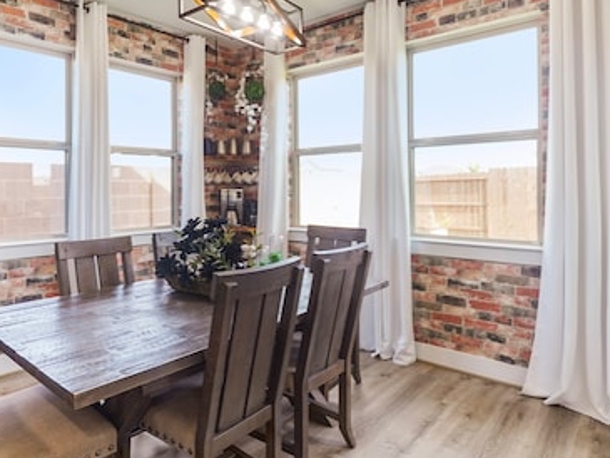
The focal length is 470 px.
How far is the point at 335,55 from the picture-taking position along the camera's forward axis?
4054mm

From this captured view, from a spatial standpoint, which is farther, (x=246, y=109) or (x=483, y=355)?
(x=246, y=109)

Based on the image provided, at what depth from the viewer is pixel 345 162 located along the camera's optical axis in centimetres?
420

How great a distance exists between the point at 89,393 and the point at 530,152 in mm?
3131

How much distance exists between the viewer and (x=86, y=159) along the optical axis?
10.8ft

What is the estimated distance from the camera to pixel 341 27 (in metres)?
4.00

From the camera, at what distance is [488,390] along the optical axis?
3.37m

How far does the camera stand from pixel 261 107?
4.36 m

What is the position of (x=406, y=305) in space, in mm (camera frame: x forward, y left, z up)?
(3696, -702, -545)

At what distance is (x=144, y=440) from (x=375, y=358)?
6.31 feet

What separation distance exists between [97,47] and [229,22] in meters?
1.60

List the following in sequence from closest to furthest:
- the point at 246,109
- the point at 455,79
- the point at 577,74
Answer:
1. the point at 577,74
2. the point at 455,79
3. the point at 246,109

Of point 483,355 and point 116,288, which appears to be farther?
point 483,355

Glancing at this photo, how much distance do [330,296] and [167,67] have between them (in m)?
2.88

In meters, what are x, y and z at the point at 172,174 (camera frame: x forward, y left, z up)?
(4.25, 1.25, 0.51)

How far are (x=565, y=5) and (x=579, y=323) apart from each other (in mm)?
1829

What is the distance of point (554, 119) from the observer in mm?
3104

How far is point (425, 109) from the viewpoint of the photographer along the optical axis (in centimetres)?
377

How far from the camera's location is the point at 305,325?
2.11 m

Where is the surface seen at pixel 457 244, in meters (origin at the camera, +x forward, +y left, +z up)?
(3.58, -1.02, -0.10)

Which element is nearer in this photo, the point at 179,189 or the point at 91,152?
the point at 91,152

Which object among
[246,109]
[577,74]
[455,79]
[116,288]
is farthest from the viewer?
[246,109]

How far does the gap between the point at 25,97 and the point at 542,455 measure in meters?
3.84
